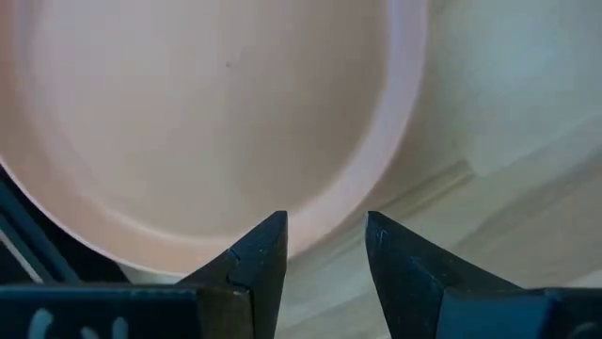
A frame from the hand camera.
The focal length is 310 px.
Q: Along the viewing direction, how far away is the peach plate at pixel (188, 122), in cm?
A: It's 13.4 cm away.
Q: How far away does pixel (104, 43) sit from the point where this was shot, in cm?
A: It's about 13.2 cm away.
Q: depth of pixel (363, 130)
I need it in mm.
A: Pixel (363, 130) sits about 124 mm away.
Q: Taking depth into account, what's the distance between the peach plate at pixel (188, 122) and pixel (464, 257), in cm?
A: Just about 13.4 cm.
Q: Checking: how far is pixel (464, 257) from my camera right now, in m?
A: The camera is 0.131 m from pixel (464, 257).
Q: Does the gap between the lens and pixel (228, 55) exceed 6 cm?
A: yes
